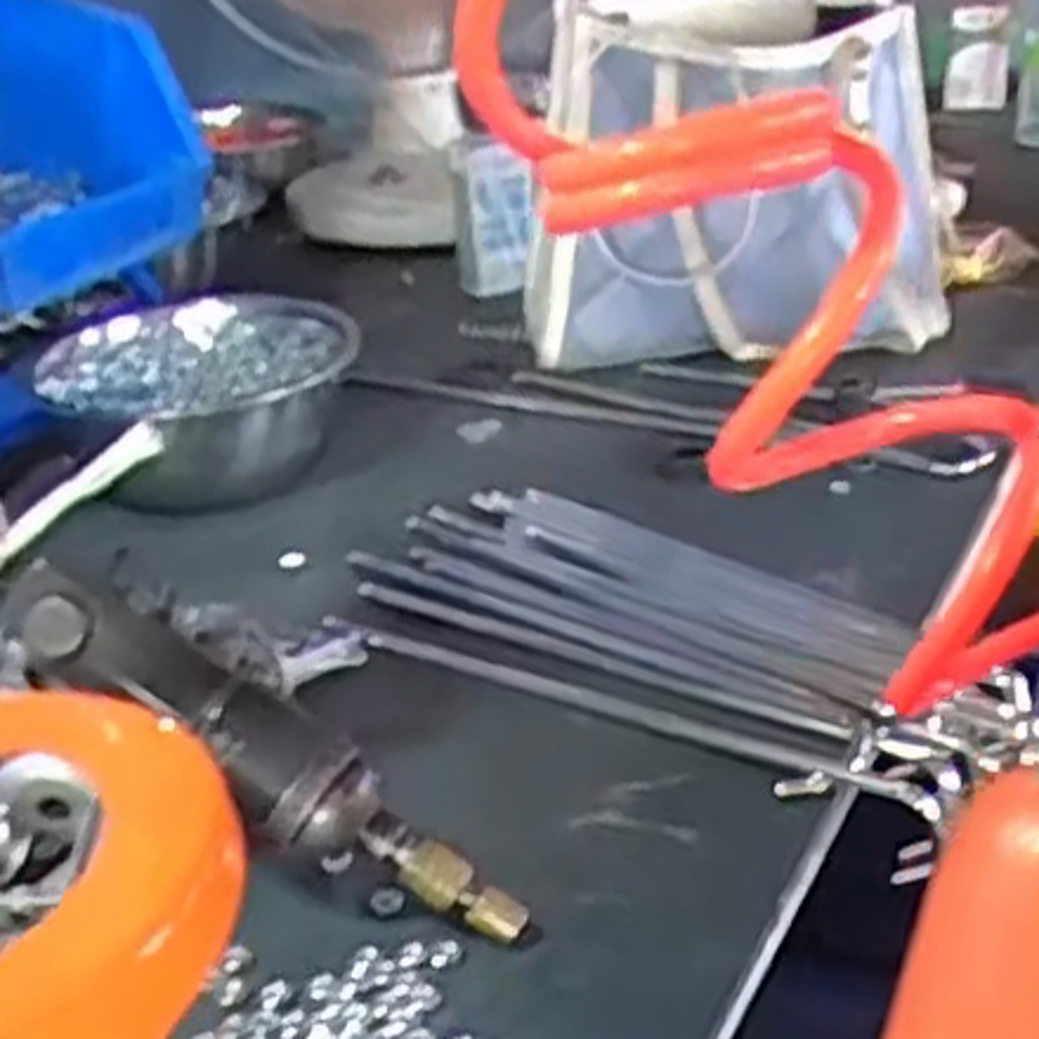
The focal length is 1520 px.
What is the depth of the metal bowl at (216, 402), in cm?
88.6
